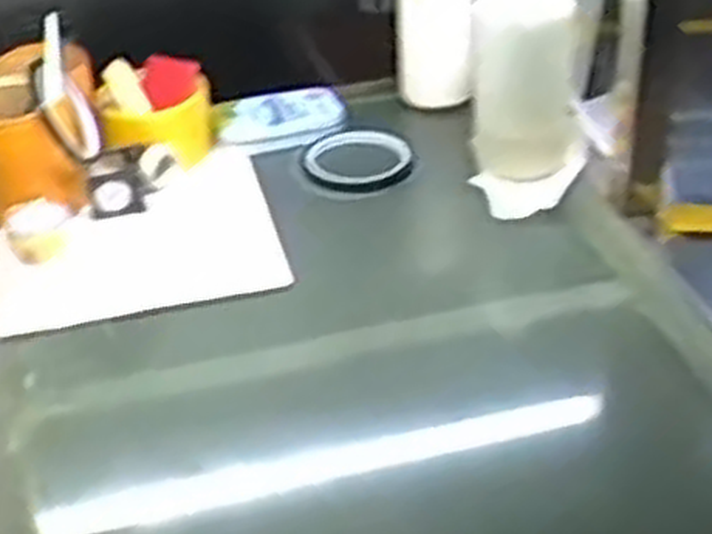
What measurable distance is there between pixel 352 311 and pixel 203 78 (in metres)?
0.28

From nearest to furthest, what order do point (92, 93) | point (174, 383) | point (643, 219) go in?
point (174, 383) → point (643, 219) → point (92, 93)

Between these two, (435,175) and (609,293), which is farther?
(435,175)

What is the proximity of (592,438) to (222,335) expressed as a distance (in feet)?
0.86

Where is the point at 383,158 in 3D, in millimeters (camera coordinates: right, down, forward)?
(23, -93, 978)

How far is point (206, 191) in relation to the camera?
962 millimetres

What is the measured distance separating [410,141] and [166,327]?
0.986 ft

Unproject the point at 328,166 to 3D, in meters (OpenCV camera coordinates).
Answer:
(-0.024, -0.086, 0.975)

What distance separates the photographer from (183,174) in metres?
0.95

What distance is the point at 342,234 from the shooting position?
2.930ft

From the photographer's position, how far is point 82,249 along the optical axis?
2.951 ft

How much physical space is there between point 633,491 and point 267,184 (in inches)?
15.87

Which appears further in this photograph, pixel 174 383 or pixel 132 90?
pixel 132 90

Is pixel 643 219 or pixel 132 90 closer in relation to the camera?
pixel 643 219

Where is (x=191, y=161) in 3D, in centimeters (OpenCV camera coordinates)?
(-14.6, -9.3, 99.7)

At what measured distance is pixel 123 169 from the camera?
94.8cm

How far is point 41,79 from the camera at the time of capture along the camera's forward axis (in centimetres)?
87.2

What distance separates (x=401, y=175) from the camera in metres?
0.95

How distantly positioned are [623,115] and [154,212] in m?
0.38

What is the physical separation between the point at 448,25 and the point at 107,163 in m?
0.33

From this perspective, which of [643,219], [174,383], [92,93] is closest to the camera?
[174,383]

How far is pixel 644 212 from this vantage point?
0.91 metres

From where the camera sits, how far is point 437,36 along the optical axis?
3.400 feet
